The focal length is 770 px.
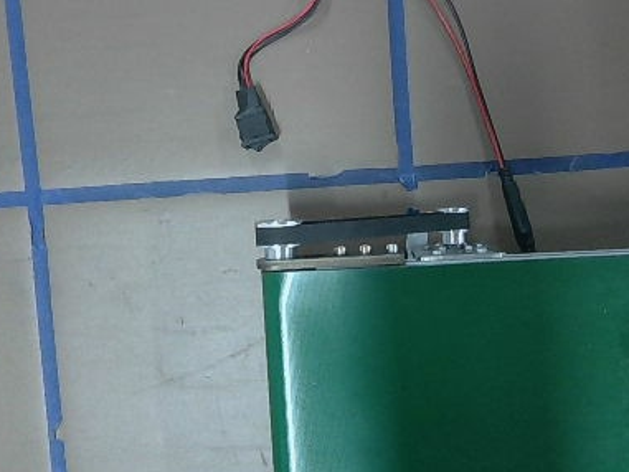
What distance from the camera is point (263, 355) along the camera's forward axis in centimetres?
49.6

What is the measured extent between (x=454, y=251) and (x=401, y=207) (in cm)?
6.1

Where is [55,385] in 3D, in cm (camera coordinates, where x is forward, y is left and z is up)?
(50.8, 16.8, -9.7)

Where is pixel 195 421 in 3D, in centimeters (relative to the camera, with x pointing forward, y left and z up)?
(50.4, 7.7, -12.1)

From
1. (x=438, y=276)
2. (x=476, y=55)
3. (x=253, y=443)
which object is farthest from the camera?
(x=253, y=443)

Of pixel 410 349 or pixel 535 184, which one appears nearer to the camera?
pixel 410 349

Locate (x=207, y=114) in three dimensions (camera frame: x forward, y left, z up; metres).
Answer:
(0.484, 0.067, 0.076)

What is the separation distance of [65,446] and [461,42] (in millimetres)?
364

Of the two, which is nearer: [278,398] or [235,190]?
[278,398]

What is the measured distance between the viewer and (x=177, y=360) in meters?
0.501

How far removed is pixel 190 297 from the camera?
0.496 metres

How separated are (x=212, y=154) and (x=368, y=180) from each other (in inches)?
3.95

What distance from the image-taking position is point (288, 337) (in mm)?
420

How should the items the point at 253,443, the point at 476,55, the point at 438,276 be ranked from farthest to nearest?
the point at 253,443 > the point at 476,55 > the point at 438,276

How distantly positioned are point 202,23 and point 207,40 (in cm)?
1.1

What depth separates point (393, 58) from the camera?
473 mm

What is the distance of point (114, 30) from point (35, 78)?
5.9cm

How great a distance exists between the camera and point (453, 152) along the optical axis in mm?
476

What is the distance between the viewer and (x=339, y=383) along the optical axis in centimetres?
42.0

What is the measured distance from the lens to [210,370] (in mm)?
500

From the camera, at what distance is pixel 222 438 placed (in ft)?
1.652
